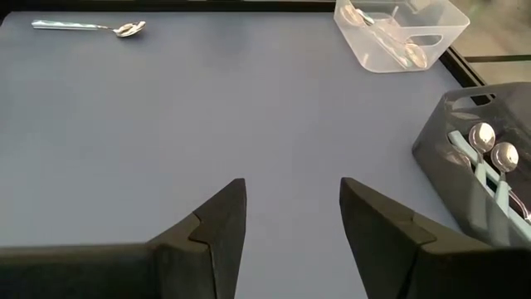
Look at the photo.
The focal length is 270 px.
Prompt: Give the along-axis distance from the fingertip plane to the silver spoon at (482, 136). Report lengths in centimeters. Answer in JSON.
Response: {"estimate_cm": 22.3}

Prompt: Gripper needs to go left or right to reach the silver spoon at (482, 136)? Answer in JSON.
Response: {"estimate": "right"}

